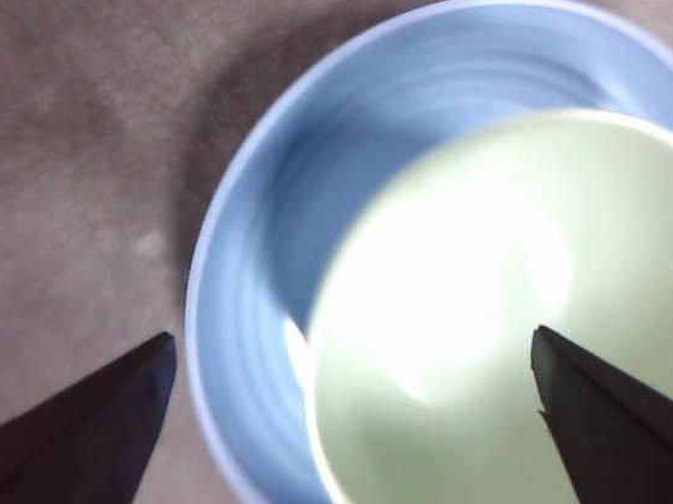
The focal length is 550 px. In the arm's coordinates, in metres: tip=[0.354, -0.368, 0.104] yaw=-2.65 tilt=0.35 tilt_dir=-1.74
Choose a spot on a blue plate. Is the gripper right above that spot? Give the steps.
Blue plate: pixel (451, 67)
Spot straight below the gripper: (336, 310)
Gap right in the picture ≈ 0.041 m
Gap up in the picture ≈ 0.071 m
Picture right, in the arm's axes = (cos(yaw), sin(yaw)) = (cos(-2.65), sin(-2.65)) = (-0.882, -0.472)
Picture up, in the arm's axes = (-sin(yaw), cos(yaw)) = (0.472, -0.882)
Move = gap right · picture right + gap up · picture up = 0.041 · (-0.882, -0.472) + 0.071 · (0.472, -0.882) = (-0.003, -0.082) m
Target = tip + move = (0.354, -0.368) + (-0.003, -0.082) = (0.351, -0.450) m
Length of the move = √((-0.003)² + (-0.082)²) = 0.082 m
Lined up (within 0.02 m)? 0.082 ≥ 0.02, so no
